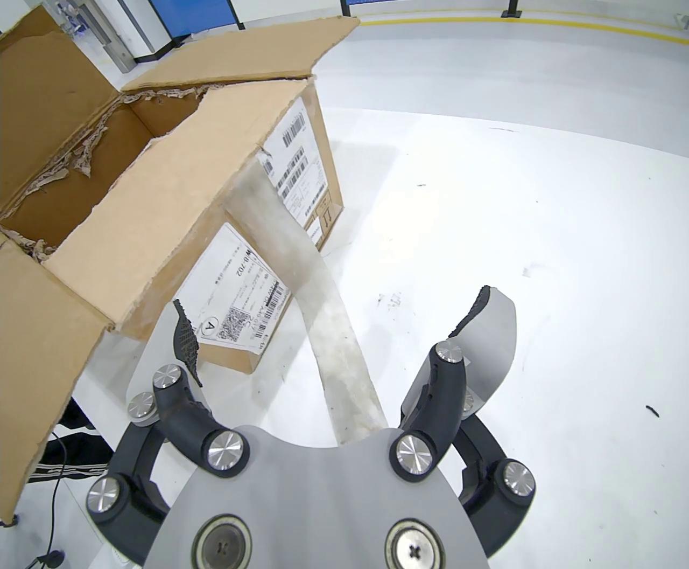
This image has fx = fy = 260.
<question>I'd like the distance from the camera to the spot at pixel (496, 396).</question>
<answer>212 mm</answer>
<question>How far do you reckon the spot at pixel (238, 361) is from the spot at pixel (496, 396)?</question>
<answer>230 mm</answer>
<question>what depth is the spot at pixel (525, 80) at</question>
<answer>1388 mm</answer>
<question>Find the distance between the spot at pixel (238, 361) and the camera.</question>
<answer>243 mm</answer>
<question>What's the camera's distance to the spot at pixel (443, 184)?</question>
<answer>326 mm</answer>
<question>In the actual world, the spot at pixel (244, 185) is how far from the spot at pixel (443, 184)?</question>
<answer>255 mm</answer>
